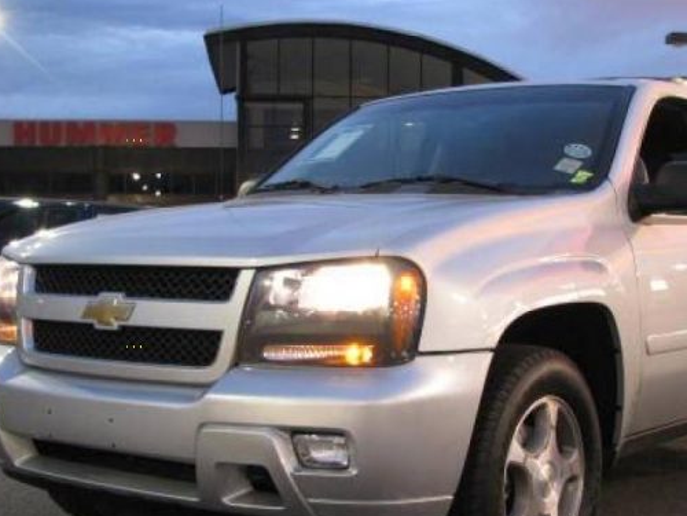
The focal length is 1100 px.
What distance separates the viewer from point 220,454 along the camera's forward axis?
325 cm

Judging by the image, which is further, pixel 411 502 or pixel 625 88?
pixel 625 88

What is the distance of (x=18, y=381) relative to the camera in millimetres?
3779

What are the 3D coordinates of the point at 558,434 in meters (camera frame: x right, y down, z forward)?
(0.77, 0.63, 3.88)

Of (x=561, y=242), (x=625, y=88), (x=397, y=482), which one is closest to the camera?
(x=397, y=482)

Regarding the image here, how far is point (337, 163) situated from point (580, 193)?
52.2 inches

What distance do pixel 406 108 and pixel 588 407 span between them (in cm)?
200

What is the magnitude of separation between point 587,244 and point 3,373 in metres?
2.12

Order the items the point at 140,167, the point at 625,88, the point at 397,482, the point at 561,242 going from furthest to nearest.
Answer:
the point at 140,167
the point at 625,88
the point at 561,242
the point at 397,482

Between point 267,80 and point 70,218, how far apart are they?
80.5 feet

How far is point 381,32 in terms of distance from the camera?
4401 centimetres

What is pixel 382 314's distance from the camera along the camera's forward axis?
3.27m

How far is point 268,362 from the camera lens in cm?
332

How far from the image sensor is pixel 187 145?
1976 inches

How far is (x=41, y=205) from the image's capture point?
2021 centimetres

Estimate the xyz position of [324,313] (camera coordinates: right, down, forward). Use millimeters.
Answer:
(-55, 166, 3308)

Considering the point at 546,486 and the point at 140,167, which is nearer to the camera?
the point at 546,486

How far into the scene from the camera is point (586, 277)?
388 cm

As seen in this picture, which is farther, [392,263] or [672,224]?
[672,224]

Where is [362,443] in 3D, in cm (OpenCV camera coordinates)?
(5, 53, 315)

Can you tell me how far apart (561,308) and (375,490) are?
108cm

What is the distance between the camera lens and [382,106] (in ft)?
18.0

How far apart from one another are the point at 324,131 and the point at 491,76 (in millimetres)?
41845
